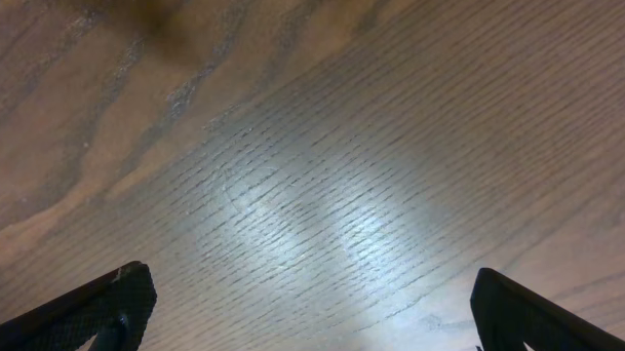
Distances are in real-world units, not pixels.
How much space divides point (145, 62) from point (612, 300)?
13.14 inches

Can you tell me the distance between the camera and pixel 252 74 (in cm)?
14.5

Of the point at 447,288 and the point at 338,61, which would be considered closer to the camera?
the point at 338,61

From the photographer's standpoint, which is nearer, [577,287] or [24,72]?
[24,72]

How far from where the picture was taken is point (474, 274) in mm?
215

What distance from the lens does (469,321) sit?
0.236 meters

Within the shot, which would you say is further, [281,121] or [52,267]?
[52,267]

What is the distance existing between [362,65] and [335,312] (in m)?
0.156

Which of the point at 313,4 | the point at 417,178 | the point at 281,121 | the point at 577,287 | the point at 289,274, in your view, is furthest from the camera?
the point at 577,287

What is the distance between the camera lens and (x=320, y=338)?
228 mm

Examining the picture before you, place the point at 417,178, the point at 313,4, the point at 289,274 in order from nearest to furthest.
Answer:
the point at 313,4, the point at 417,178, the point at 289,274

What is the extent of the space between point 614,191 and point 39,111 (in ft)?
0.998

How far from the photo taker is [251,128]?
0.513ft

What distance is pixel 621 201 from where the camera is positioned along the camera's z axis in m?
0.200

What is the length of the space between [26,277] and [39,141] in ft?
0.285

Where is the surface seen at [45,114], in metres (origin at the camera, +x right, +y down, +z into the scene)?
(-0.119, -0.027, 0.144)

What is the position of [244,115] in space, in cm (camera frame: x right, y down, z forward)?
(-3.1, -2.8, 15.3)

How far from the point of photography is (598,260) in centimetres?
22.1

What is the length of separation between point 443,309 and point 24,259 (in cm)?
25.5

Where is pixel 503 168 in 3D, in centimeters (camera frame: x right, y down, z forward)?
(10.3, -0.4, 18.1)

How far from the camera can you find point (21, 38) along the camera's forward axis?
0.427ft

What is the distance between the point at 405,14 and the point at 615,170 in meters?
0.155

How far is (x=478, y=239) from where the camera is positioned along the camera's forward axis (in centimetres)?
20.2
